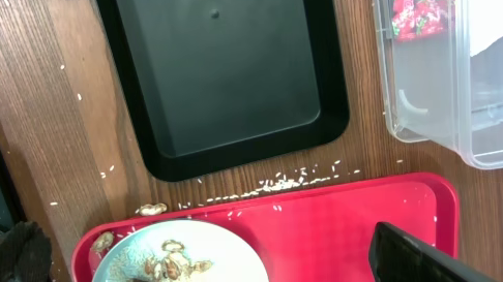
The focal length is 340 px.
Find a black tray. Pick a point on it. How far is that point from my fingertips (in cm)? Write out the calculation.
Where the fingertips would meet: at (207, 240), depth ≈ 9.5 cm
Black tray: at (214, 1), depth ≈ 30.8 cm
Forward = object depth - fingertip depth = 30.8 - 9.5 = 21.3 cm
Right of the fingertips ≈ 0.5 cm
Down from the fingertips ≈ -14.4 cm
Distance = √(forward² + right² + down²) = √(21.3² + 0.5² + (-14.4)²) = 25.7 cm
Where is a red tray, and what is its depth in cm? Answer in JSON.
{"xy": [308, 238], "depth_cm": 36.5}
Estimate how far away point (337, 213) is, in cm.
36.2
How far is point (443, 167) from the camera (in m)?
0.36
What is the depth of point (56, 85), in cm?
31.3
